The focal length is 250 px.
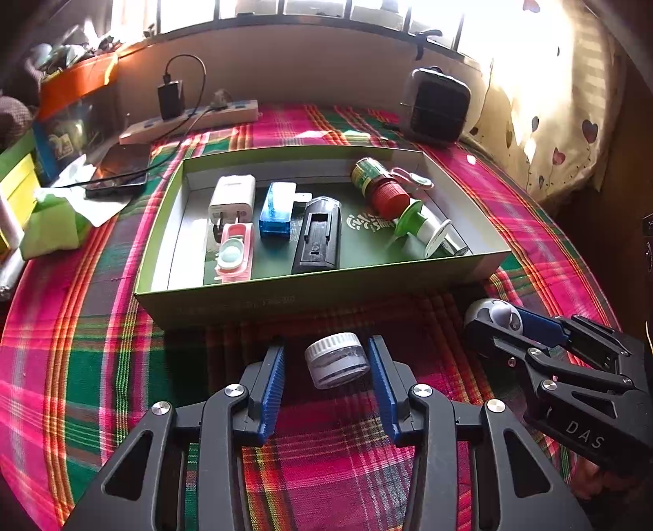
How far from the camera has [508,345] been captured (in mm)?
104

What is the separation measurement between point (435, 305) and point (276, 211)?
126 mm

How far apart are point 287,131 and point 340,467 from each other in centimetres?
37.9

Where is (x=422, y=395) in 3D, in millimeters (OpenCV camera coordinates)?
(33, 40, 74)

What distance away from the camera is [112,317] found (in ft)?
0.397

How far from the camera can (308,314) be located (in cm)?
14.1

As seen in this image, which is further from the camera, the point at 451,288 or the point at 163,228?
the point at 451,288

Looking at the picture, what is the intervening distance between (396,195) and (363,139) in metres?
0.200

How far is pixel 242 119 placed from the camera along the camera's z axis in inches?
13.18

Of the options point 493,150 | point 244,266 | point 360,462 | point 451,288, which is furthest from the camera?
point 493,150

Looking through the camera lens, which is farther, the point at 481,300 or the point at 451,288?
the point at 451,288

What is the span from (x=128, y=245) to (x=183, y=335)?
0.106 m

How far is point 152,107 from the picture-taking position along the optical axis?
0.371 m

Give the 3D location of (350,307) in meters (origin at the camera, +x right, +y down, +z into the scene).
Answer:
(0.015, 0.017, 0.147)

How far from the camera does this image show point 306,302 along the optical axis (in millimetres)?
130

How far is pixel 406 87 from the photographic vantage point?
0.307 metres

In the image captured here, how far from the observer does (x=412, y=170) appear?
0.247m
